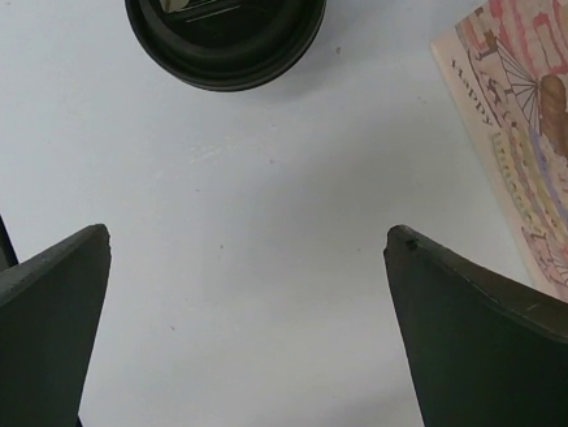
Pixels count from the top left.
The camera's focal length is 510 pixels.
| lateral correction for the black lid | Left by 0.8cm |
| the black lid along-axis offset from the fingertips | 9.9cm |
